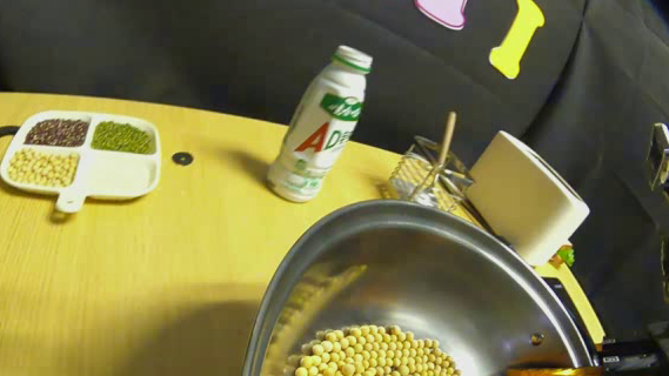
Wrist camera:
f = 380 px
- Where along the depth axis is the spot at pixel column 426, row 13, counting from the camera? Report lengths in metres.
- The spot at pixel column 426, row 13 sits about 0.657 metres away.
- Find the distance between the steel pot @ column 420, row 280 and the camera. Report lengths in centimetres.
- Roughly 25.8 centimetres.
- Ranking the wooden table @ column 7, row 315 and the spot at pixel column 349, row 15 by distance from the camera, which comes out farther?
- The spot at pixel column 349, row 15.
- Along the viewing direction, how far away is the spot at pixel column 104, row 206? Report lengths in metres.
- Depth: 0.295 metres.
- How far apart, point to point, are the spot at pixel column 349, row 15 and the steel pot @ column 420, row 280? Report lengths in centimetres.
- Roughly 51.4 centimetres.
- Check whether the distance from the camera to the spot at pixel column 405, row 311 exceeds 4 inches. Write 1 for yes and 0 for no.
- 1
